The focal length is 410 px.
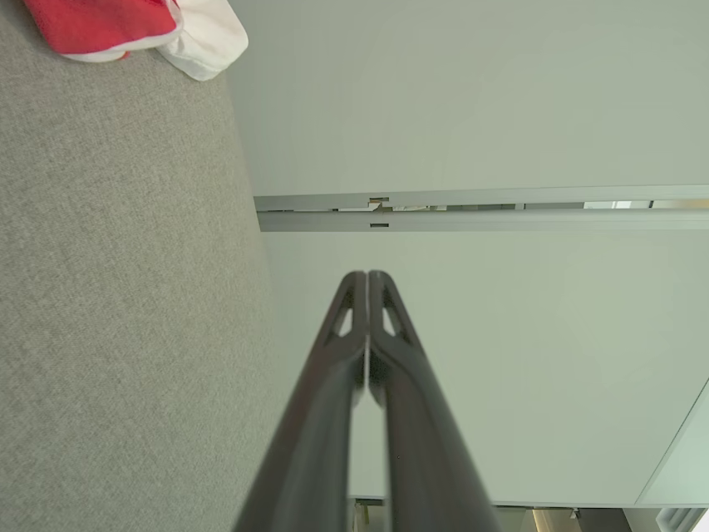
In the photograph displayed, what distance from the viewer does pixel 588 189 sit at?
0.678 metres

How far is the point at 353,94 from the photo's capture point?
636mm

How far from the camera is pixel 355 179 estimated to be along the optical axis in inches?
27.96

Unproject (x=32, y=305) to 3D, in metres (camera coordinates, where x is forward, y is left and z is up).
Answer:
(0.164, 0.133, -0.016)

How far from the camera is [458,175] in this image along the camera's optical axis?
0.690 metres

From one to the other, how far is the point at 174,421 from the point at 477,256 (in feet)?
2.060

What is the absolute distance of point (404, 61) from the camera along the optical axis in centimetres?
60.6

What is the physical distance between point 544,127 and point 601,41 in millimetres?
133

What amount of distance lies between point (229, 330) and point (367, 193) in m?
0.440

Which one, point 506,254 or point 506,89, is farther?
point 506,254

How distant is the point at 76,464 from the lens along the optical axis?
186 millimetres

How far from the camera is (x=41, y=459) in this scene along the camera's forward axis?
168mm

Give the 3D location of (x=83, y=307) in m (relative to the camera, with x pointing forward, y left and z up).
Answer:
(0.190, 0.129, -0.020)

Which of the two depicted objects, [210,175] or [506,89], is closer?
[210,175]

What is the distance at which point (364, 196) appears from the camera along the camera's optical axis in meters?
0.729

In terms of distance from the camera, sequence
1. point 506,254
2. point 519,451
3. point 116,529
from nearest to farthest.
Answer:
1. point 116,529
2. point 506,254
3. point 519,451

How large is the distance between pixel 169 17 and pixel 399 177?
1.787 ft
